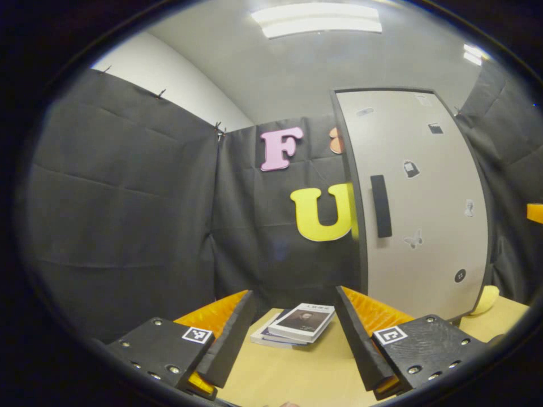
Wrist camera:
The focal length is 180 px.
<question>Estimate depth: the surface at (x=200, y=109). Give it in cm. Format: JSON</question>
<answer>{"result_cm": 160.4}</answer>
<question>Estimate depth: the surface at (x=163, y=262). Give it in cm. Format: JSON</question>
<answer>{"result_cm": 74.5}</answer>
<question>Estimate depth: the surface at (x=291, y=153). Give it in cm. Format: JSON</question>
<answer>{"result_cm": 109.6}</answer>
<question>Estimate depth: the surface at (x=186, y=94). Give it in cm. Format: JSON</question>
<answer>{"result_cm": 137.5}</answer>
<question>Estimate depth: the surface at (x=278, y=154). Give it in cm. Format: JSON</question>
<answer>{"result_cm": 113.4}</answer>
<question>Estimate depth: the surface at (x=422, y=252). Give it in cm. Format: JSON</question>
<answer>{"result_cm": 28.7}</answer>
